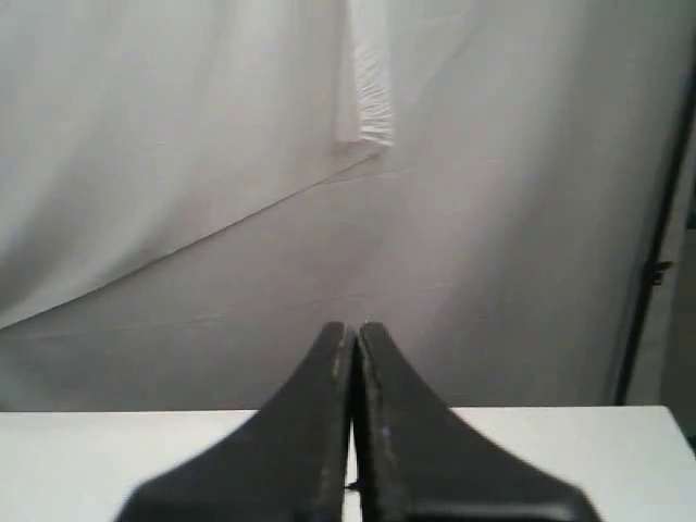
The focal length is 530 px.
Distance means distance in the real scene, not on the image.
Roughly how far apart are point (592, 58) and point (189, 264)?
0.831 metres

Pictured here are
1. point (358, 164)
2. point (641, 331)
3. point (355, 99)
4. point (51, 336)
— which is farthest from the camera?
point (51, 336)

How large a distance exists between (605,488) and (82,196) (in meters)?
0.978

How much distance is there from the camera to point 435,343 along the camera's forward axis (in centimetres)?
112.3

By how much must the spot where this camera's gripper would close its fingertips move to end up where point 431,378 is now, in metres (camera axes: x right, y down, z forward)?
(0.179, 0.266, 1.039)

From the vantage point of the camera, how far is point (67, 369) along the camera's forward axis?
3.986 ft

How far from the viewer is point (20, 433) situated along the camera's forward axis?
0.667 m

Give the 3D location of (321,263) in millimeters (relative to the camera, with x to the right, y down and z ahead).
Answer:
(-53, 48, 1084)

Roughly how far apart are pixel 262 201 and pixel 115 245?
0.316m

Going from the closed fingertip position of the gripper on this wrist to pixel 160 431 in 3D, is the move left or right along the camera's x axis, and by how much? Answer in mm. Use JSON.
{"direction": "left", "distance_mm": 229}

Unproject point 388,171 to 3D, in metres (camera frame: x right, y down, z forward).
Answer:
(0.077, -0.128, 0.996)

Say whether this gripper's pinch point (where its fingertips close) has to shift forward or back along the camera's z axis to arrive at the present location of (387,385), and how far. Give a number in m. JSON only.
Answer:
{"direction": "back", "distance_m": 0.034}

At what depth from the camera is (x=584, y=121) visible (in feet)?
3.051

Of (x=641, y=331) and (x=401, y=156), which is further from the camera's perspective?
(x=641, y=331)

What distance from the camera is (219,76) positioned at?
93.6 cm

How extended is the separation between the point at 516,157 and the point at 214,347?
735 millimetres

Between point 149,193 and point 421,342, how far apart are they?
622mm

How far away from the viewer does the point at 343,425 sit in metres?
0.076

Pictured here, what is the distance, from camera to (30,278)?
112.8 cm

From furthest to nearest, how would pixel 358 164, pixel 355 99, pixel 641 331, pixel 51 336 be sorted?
1. pixel 51 336
2. pixel 641 331
3. pixel 358 164
4. pixel 355 99

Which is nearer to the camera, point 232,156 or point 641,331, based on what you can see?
point 232,156

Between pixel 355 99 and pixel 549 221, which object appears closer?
pixel 355 99

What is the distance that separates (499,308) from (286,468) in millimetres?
1078

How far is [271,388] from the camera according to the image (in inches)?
47.63

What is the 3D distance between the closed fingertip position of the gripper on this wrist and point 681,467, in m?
0.591

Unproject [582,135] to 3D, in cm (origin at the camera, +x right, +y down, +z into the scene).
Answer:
(40.9, -18.2, 94.0)

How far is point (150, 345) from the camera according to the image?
1.179m
